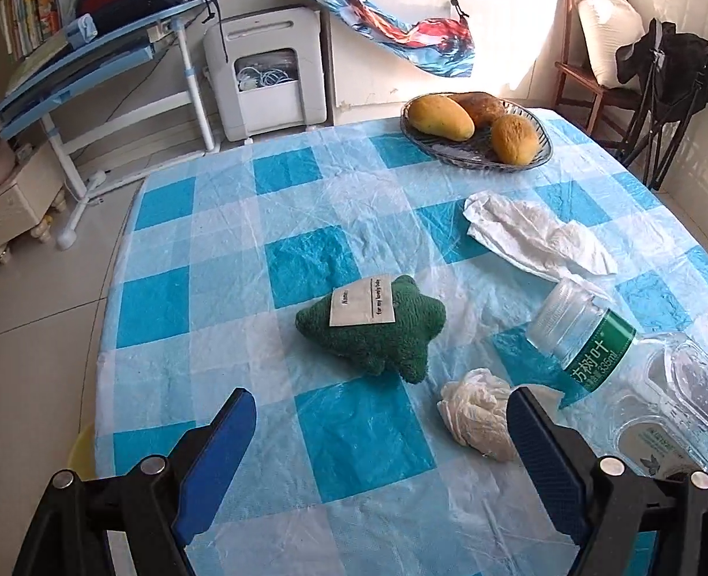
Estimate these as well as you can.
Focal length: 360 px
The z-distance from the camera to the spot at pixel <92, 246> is 92.4 cm.
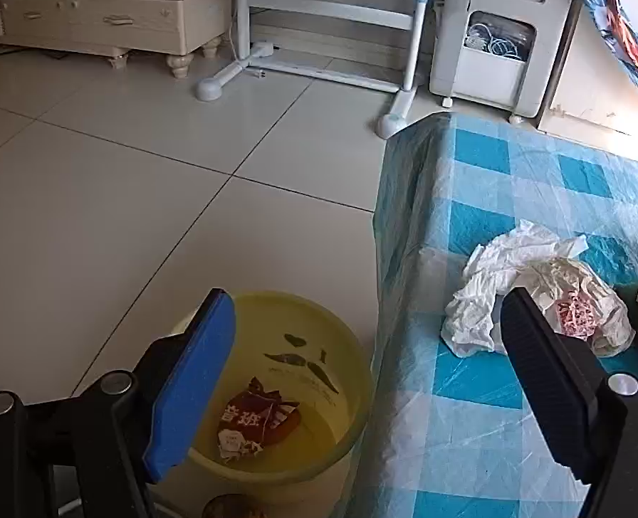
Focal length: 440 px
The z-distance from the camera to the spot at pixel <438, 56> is 115.5 cm.
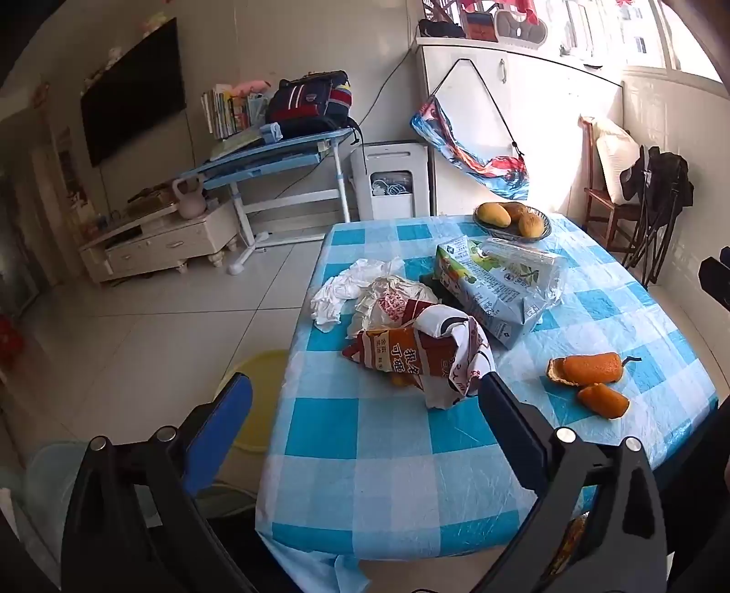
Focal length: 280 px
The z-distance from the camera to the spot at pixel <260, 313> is 105.4 cm.
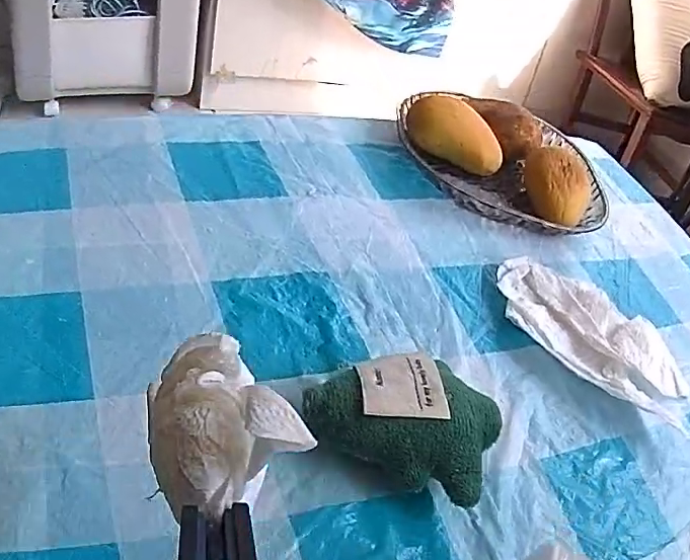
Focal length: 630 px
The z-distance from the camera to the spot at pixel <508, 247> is 34.8 cm.
